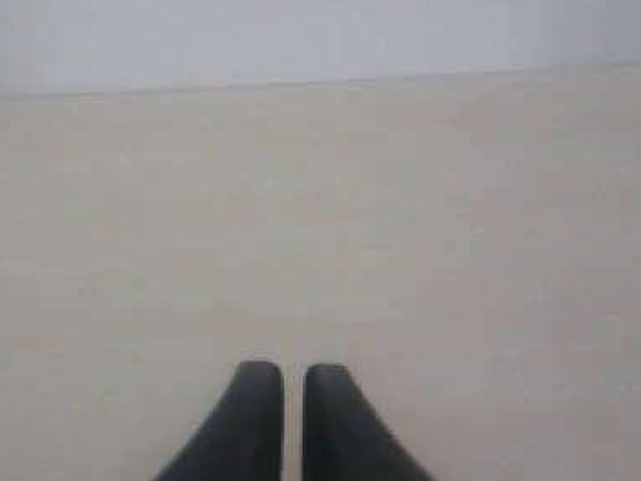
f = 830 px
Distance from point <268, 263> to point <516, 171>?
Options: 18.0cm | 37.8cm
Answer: 18.0cm
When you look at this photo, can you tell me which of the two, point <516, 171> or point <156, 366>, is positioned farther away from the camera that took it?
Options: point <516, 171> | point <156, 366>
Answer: point <516, 171>
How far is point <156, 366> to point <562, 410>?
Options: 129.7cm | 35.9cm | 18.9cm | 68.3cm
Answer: 18.9cm
